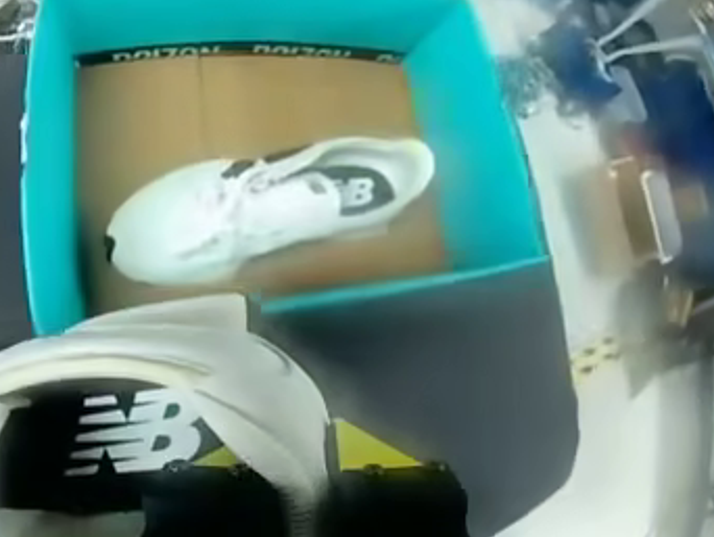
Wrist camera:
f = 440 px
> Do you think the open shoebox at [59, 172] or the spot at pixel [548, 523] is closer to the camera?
the open shoebox at [59, 172]
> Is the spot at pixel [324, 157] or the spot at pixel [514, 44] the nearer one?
the spot at pixel [324, 157]
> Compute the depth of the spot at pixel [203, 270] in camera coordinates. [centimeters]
34.9cm
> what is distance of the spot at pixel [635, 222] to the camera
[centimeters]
170.1cm
